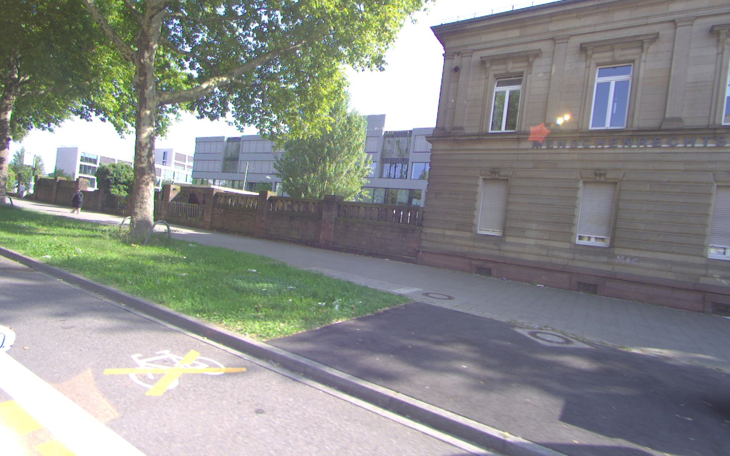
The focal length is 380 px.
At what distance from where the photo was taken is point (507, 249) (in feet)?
46.1

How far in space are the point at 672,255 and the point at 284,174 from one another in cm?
2861

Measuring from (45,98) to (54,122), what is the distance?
11.6 m

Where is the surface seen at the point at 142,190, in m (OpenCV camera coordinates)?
(-6.94, -1.42, 11.60)

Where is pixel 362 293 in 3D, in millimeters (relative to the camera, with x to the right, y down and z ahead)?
(-88, 1129, 7893)

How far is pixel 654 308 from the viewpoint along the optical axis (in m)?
11.0

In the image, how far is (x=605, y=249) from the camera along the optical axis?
40.8 feet

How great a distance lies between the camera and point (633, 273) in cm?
1202

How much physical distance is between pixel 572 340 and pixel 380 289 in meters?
4.15

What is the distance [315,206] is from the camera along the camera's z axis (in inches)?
754

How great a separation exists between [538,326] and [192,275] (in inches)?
268

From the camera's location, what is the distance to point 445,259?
15.3m

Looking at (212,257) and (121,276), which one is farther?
(212,257)

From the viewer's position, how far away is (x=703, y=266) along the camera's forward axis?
36.4 feet

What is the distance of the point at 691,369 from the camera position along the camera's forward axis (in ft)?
17.8

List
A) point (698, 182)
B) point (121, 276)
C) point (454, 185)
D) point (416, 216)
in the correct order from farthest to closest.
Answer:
point (416, 216), point (454, 185), point (698, 182), point (121, 276)

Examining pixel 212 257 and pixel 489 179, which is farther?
pixel 489 179

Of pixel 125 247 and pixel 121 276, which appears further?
pixel 125 247

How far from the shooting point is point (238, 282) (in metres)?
7.12

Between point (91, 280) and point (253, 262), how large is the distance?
4.19m

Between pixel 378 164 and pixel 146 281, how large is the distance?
2054 inches

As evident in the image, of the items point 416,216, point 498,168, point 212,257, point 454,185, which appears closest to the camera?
point 212,257

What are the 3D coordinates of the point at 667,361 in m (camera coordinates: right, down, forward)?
(4.51, 1.79, 5.63)
